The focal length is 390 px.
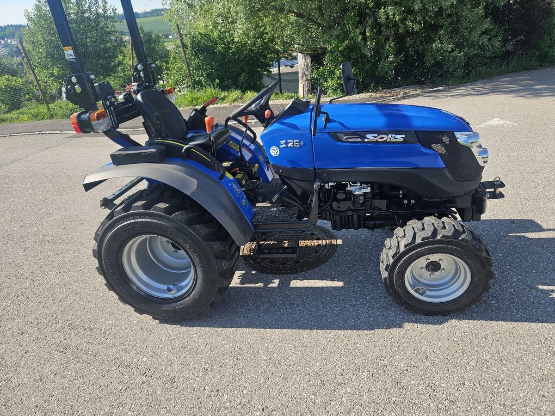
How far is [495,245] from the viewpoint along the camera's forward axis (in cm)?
337

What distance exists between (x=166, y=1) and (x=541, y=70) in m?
11.2

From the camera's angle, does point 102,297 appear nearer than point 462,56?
Yes

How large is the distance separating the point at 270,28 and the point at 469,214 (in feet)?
35.0

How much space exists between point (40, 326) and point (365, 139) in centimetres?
270

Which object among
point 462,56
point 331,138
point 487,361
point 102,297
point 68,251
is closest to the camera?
point 487,361

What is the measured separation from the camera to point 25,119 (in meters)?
14.1

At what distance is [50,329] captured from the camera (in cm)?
286

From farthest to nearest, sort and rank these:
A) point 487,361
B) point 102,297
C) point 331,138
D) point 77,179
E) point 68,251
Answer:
point 77,179, point 68,251, point 102,297, point 331,138, point 487,361

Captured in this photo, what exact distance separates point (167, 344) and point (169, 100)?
6.56 feet

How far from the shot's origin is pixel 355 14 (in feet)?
32.7

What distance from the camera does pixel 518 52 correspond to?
36.7 feet

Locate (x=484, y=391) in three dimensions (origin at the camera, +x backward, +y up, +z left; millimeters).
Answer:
(-2061, -962, -1083)

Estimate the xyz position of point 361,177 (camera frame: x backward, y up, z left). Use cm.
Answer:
(-272, 21, -58)

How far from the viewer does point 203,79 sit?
13719mm

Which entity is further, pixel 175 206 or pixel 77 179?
pixel 77 179

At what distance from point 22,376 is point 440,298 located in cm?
271

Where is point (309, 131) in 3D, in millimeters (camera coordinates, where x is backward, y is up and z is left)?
(-2652, 515, -213)

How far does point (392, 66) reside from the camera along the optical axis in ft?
33.9

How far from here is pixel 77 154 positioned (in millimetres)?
8117

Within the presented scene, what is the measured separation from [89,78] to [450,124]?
2.62m

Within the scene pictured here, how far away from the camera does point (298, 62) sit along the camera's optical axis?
1203 centimetres

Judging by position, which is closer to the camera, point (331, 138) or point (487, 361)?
point (487, 361)
